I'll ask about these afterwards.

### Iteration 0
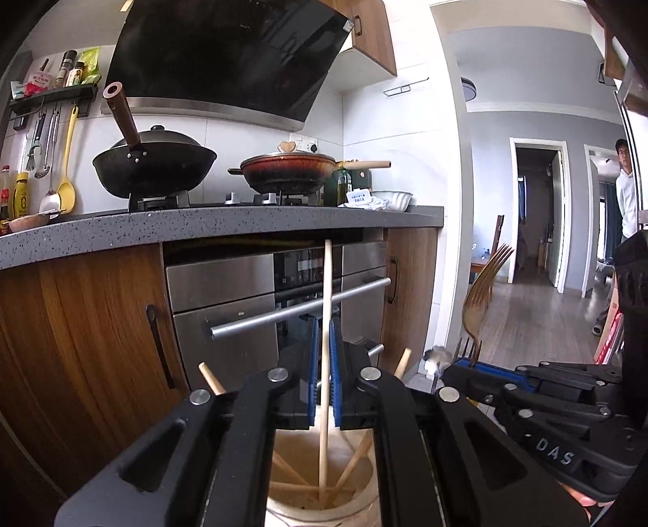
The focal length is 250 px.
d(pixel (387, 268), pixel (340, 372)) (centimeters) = 68.5
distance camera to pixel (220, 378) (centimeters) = 40.3
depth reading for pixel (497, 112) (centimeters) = 234.8

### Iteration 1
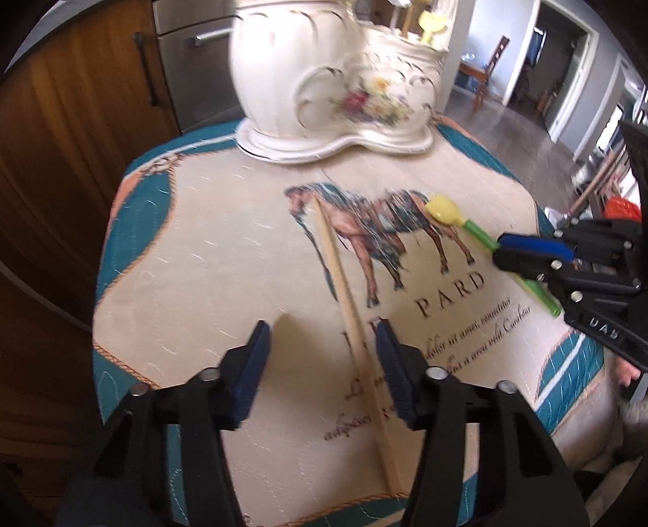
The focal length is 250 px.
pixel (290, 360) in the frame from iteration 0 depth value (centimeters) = 8.9
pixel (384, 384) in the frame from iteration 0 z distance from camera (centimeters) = 7.2

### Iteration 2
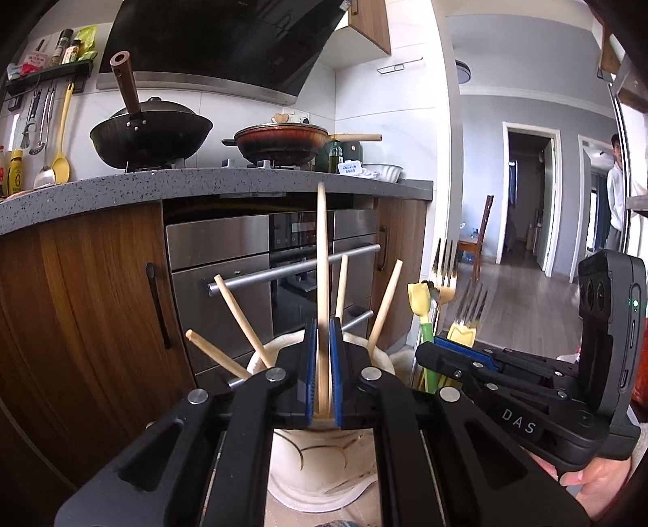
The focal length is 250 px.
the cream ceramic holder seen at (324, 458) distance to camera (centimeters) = 10.1
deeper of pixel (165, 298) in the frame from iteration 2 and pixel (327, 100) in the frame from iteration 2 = pixel (327, 100) in the frame from iteration 2
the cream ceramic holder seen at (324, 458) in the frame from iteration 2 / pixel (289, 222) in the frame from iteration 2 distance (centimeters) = 45.1
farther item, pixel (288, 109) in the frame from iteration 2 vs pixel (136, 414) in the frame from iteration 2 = pixel (288, 109) in the frame from iteration 2
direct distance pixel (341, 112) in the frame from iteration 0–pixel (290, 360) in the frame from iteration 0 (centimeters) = 150.3
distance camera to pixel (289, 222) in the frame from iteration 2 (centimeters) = 50.6
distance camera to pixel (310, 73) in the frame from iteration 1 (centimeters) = 11.4
